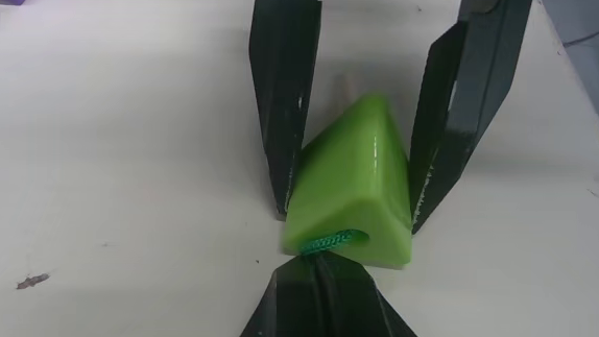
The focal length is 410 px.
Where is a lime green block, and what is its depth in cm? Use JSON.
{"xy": [352, 186], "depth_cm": 8.7}
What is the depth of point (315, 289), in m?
0.076
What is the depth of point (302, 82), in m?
0.096
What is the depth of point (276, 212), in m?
0.114
